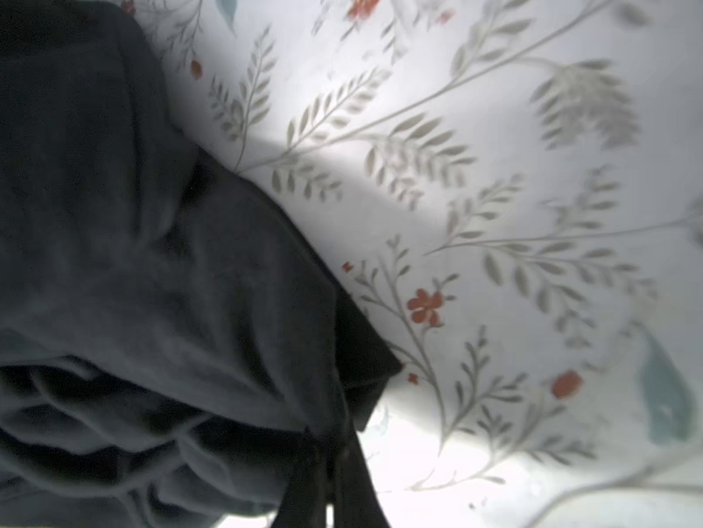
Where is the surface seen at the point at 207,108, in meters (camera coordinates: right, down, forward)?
(-0.070, -0.070, 0.137)

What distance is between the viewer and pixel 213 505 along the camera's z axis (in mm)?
122

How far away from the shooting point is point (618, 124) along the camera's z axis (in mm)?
94

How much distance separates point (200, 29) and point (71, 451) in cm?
19.2

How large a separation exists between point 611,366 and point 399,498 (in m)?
0.084

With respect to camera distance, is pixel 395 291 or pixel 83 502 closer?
pixel 395 291

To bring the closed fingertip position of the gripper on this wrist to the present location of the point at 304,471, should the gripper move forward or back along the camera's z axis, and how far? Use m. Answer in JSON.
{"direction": "back", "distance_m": 0.027}

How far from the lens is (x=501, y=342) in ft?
0.343

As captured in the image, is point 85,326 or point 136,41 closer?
point 85,326

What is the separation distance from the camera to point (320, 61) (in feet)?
0.397

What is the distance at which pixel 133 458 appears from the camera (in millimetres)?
123

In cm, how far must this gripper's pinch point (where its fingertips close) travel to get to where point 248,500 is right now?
4.8

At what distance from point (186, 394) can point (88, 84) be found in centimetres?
12.5

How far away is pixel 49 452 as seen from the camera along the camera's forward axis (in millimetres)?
124

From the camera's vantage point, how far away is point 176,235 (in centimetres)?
11.5

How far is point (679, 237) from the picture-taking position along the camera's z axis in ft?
0.299

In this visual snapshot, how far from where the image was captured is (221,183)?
12.3cm

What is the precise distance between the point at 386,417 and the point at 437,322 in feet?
0.132

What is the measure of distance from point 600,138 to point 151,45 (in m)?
0.202

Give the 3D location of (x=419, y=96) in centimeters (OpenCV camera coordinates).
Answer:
(2.5, -5.8, 11.0)

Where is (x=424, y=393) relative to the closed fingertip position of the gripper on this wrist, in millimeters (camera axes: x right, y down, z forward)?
(34, -4, 17)

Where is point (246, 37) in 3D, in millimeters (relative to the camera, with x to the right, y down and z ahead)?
(-49, -97, 131)

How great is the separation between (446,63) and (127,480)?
0.203m

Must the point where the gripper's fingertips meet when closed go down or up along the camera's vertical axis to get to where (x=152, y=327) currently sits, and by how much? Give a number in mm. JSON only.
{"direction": "up", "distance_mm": 26}

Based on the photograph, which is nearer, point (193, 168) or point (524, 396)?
point (524, 396)
